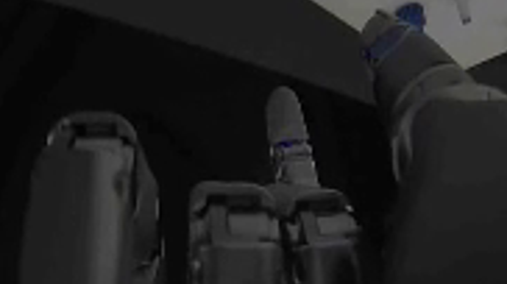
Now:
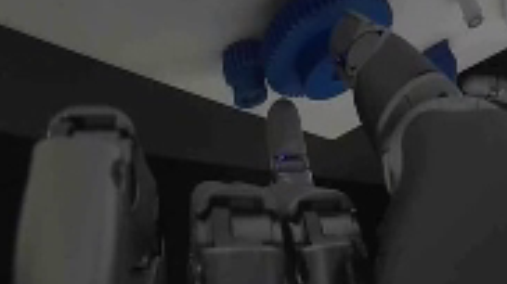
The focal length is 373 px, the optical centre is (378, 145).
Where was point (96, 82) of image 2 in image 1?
[306, 21]
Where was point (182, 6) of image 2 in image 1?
out of view
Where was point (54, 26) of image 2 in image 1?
out of view
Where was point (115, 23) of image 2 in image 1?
out of view
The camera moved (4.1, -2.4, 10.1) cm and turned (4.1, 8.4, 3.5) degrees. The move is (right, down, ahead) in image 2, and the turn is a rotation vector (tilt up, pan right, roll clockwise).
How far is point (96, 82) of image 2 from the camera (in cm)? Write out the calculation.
In image 1: (306, 21)
Lens distortion: too large to triangulate
Estimated depth ≈ 14.3 cm
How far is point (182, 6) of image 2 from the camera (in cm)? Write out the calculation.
In image 1: out of view, so can't triangulate
Estimated depth ≈ 12.9 cm
